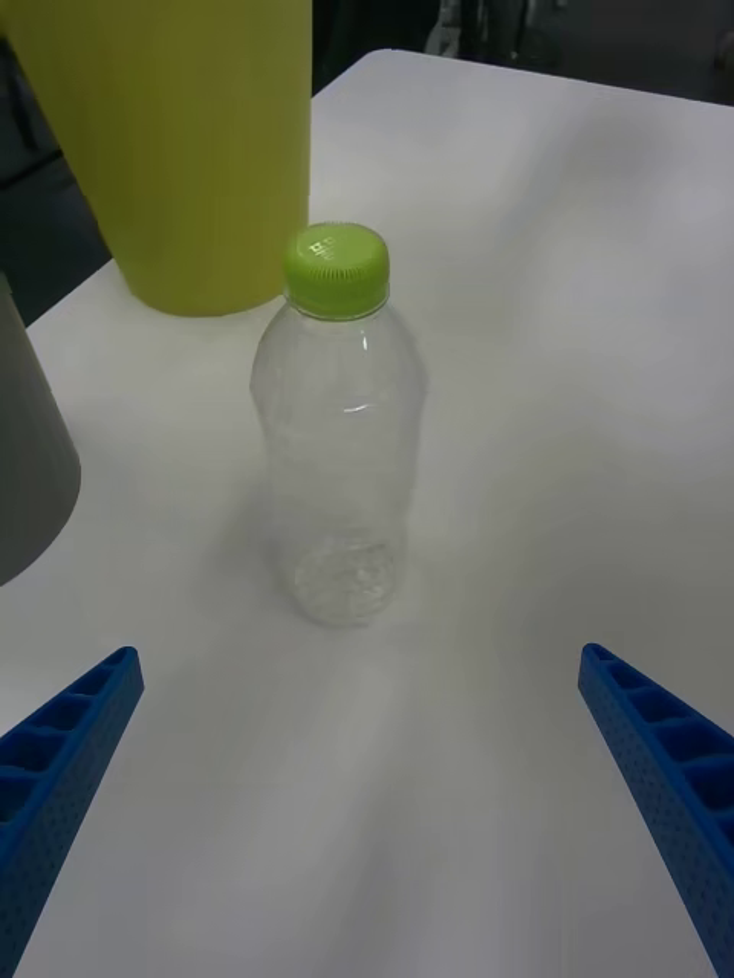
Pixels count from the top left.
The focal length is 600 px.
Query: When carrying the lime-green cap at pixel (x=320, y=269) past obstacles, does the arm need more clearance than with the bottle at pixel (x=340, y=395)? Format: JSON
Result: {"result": "no"}
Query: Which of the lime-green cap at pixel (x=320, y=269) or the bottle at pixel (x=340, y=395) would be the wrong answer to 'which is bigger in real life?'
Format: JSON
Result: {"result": "the lime-green cap"}
